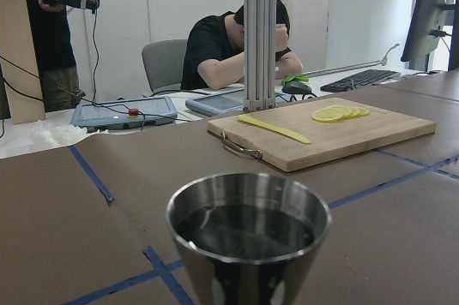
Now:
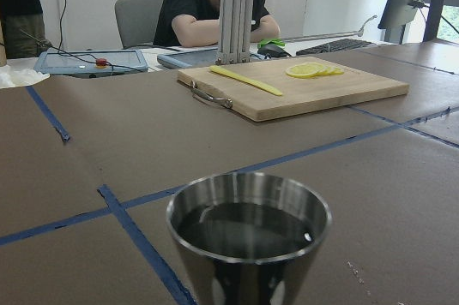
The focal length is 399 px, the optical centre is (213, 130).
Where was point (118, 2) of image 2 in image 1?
[145, 48]
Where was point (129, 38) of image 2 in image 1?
[156, 81]
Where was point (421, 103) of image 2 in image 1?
[449, 141]
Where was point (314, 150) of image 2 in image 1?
[345, 200]
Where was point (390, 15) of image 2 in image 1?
[413, 47]
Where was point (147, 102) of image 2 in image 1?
[182, 156]
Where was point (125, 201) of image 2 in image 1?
[170, 263]
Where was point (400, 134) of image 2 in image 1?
[429, 177]
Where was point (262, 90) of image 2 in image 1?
[290, 138]
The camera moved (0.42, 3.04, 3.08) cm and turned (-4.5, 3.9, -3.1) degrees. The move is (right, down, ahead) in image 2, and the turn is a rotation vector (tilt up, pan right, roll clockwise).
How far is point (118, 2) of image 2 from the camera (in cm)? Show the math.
In image 1: (145, 48)
Lens distortion: small
With the camera's turn undone = (145, 48) rotated by (4.5, -3.9, 3.1) degrees = (121, 9)
Parallax in y = 9 - 2 = 7 px, too small to triangulate
Depth by eye: about 202.3 cm
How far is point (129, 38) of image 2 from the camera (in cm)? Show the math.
In image 1: (156, 81)
Lens distortion: small
With the camera's turn undone = (156, 81) rotated by (4.5, -3.9, 3.1) degrees = (131, 44)
Parallax in y = 44 - 38 = 6 px, too small to triangulate
Depth by eye: about 206.4 cm
